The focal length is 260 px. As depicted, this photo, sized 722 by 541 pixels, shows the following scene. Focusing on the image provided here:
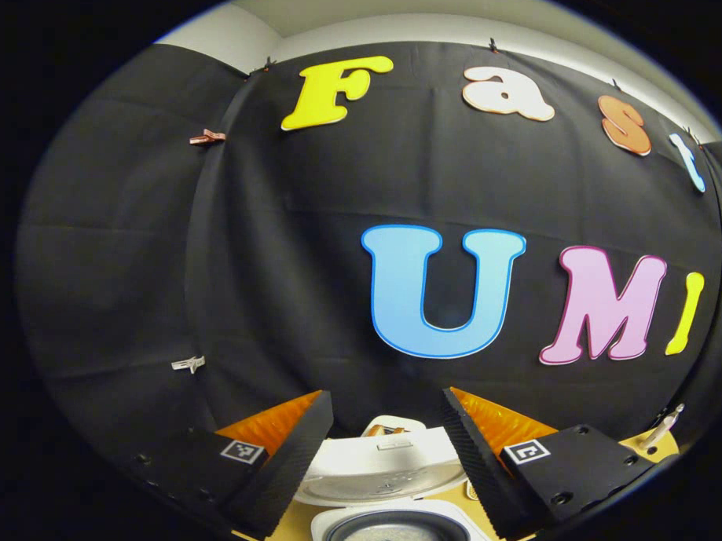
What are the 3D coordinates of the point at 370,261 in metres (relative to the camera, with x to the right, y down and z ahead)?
(0.020, -0.021, 0.533)

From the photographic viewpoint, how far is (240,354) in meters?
0.590

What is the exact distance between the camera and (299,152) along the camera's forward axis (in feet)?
1.877

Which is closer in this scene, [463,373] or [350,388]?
[463,373]

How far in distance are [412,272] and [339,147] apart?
0.383m

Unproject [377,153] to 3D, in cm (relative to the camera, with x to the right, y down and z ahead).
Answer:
(3.2, -30.5, 51.8)

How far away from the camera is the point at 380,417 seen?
0.496 metres

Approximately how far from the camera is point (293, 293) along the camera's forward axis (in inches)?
22.32

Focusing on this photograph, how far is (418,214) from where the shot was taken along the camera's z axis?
1.642 ft

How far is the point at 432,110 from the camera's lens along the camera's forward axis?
0.471 meters

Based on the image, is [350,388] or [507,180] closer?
[507,180]

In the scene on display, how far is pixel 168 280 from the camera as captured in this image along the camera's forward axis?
52.7 centimetres

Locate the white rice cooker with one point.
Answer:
[390,531]

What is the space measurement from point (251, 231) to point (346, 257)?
26.0 cm

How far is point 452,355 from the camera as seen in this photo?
1.545 feet

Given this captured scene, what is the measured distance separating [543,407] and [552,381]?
0.089 m

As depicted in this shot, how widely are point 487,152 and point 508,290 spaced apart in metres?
0.341
